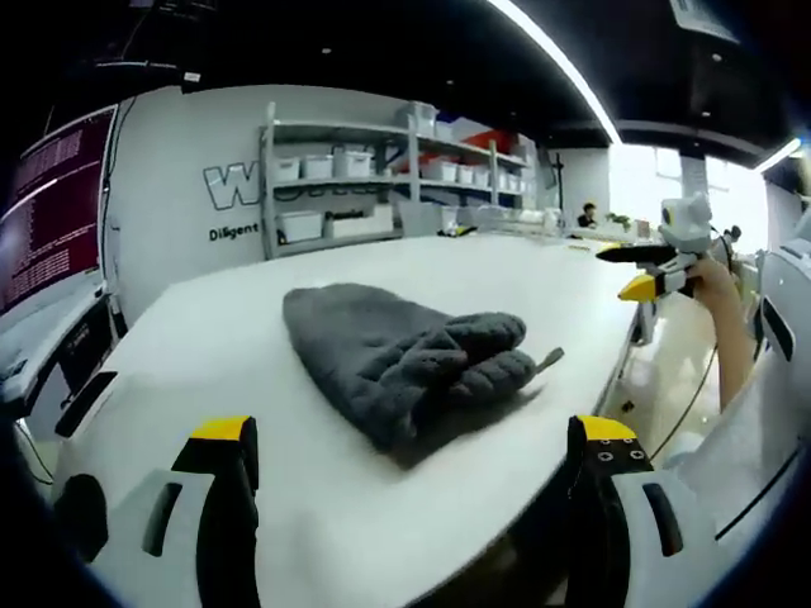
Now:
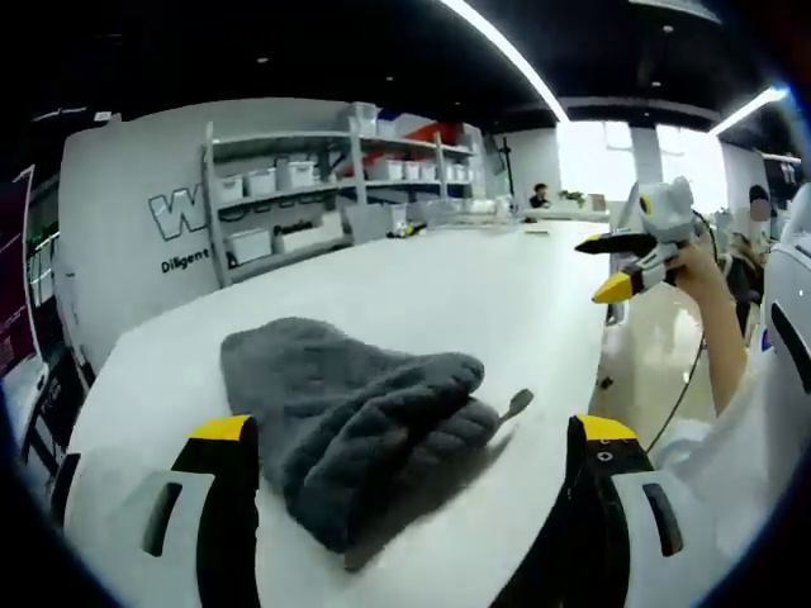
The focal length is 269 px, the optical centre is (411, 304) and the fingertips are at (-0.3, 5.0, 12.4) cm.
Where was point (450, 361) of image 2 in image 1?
[499, 316]
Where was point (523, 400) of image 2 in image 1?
[556, 356]
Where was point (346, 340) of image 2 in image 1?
[403, 301]
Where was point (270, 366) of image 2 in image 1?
[333, 314]
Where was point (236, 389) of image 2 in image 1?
[298, 331]
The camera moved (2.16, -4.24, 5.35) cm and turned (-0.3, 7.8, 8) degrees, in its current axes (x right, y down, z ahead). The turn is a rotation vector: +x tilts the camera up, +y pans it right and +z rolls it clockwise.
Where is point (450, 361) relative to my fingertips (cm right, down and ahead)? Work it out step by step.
In image 1: (499, 316)
Lens distortion: small
With the camera's turn undone = (499, 316) rotated by (0.3, -7.8, -8) degrees = (461, 305)
Shift in y = 305 − 361 = -56 px
Pixels from centre = 305 − 304 = 1 px
Depth = (focal length × move down − pixels from centre × move ahead) / shift = (269 × (-4.24) − 1 × 5.35) / (-56) = (-1140.56 − 5.35) / (-56) = -1145.91 / (-56) = 20.5 cm
Right of the camera ≈ 3.0 cm
Down from the camera ≈ 4.5 cm
From the fingertips = (right, down, depth) − fingertips = (3.0, 4.5, 20.5) − (-0.3, 5.0, 12.4) = (3.3, -0.5, 8.1) cm
Would the fingertips close on that exact spot? no
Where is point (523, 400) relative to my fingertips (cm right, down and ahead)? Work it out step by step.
In image 1: (556, 356)
Lens distortion: too large to triangulate
Estimated depth ≈ 17.7 cm
Right of the camera ≈ 8.3 cm
Down from the camera ≈ 7.1 cm
From the fingertips = (right, down, depth) − fingertips = (8.3, 7.1, 17.7) − (-0.3, 5.0, 12.4) = (8.6, 2.1, 5.3) cm
Would the fingertips close on that exact spot? no
